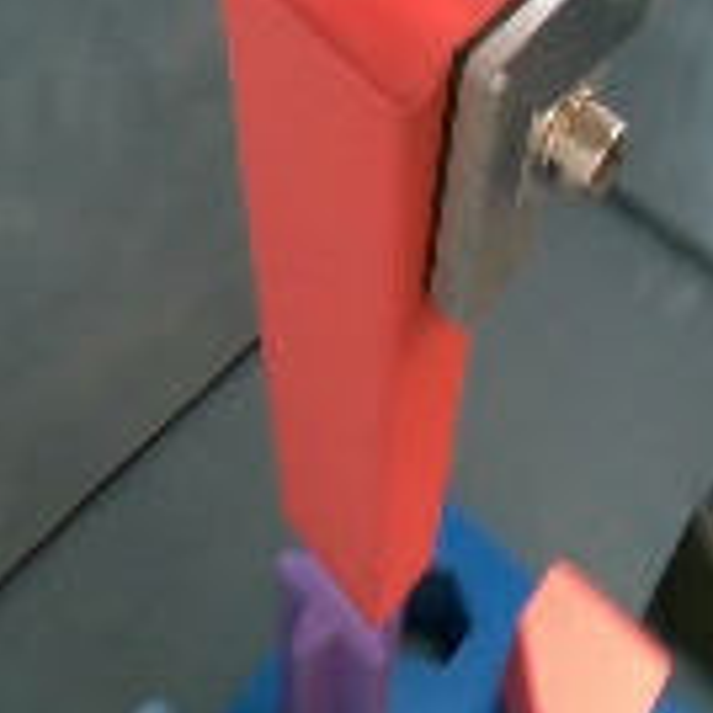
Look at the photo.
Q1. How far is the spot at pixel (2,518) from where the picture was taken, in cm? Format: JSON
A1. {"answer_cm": 42.6}

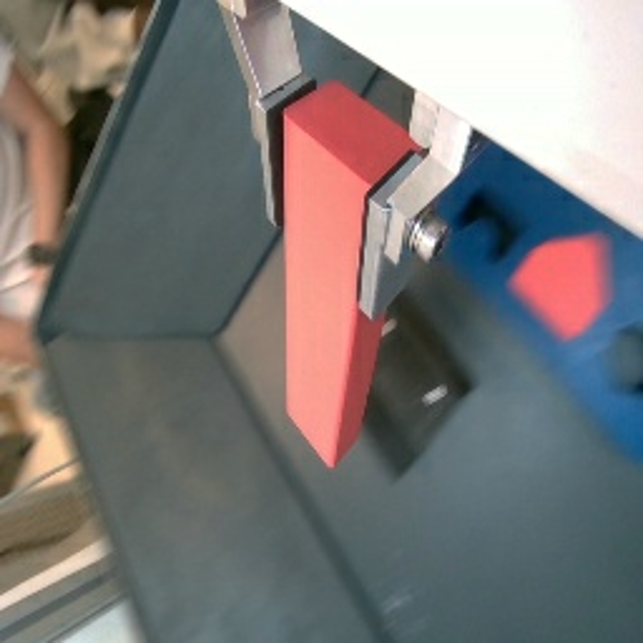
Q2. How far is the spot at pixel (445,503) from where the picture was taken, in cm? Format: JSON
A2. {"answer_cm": 41.5}

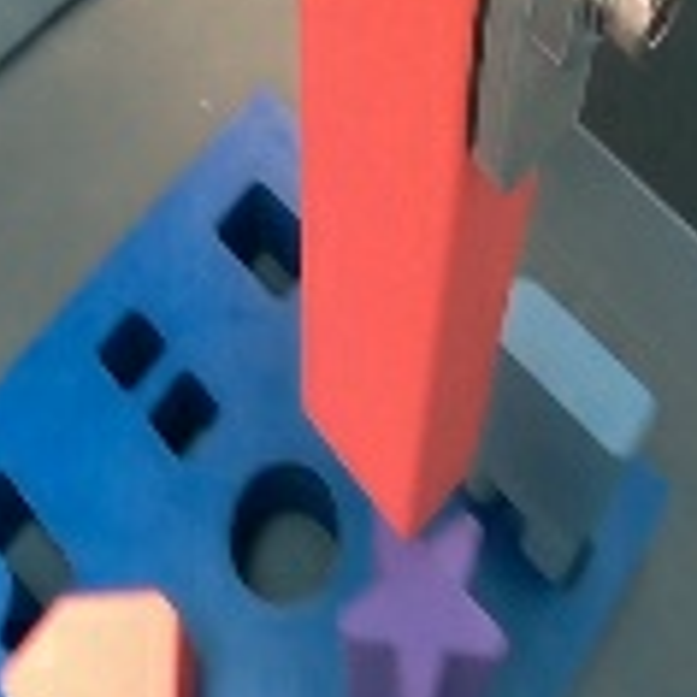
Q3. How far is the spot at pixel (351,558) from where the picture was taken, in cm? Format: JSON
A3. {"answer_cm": 36.4}

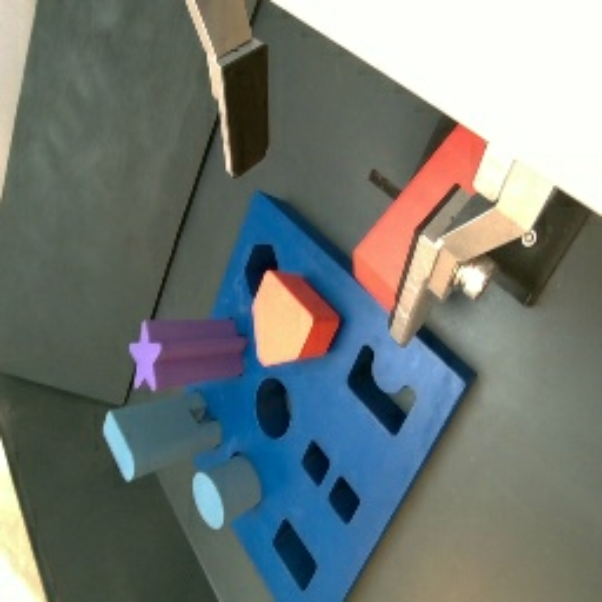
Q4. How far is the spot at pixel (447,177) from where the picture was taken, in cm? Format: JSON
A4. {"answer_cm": 23.6}

